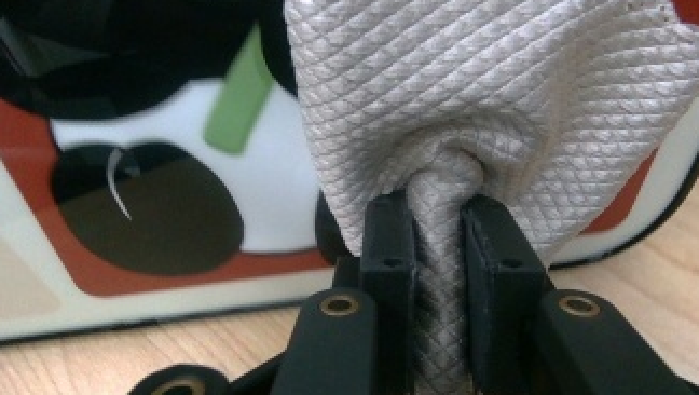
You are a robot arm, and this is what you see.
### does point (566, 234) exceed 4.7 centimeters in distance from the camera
yep

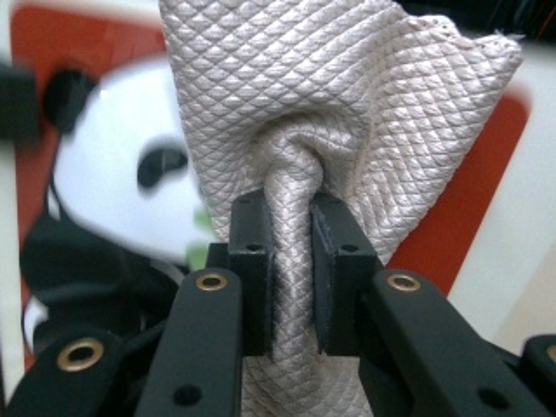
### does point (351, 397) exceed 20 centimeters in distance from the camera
nope

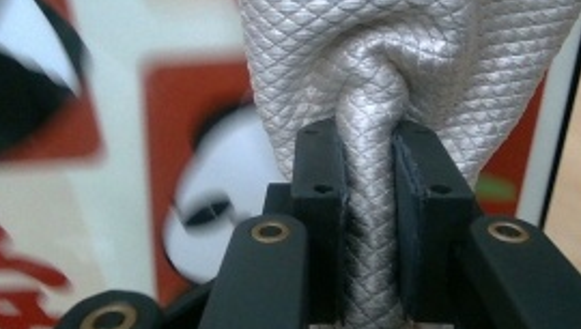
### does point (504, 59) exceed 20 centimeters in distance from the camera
nope

